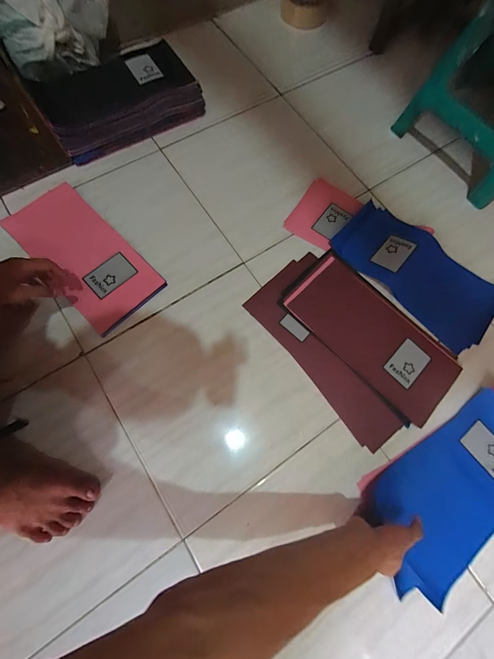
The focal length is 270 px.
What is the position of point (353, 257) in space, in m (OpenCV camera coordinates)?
(0.253, -0.171, 0.633)

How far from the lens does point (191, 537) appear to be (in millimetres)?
481

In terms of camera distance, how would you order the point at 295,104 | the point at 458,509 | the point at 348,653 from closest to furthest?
the point at 348,653, the point at 458,509, the point at 295,104

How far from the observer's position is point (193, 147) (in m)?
0.73

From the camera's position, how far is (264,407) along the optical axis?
1.792ft

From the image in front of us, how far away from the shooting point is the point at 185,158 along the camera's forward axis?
2.371 feet

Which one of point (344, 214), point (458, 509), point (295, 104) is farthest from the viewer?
point (295, 104)

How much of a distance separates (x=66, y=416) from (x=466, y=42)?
1.10 meters

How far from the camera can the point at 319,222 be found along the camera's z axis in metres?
0.66

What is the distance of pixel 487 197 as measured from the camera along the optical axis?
2.211 feet

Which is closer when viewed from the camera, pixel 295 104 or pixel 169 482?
pixel 169 482

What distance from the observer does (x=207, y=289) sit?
1.997 ft

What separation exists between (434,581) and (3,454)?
793 mm

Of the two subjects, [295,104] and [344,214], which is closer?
[344,214]

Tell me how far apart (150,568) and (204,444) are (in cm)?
21.1

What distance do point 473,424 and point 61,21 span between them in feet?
4.09

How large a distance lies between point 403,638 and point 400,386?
1.366 feet

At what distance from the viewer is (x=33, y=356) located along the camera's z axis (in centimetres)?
54.0

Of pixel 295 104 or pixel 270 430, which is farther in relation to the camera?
pixel 295 104

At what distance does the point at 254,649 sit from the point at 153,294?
0.55 m

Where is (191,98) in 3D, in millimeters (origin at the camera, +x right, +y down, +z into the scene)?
(-147, -609, 701)

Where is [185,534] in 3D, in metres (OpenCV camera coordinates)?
(-0.109, 0.364, 0.475)

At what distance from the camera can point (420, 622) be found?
45.3 centimetres
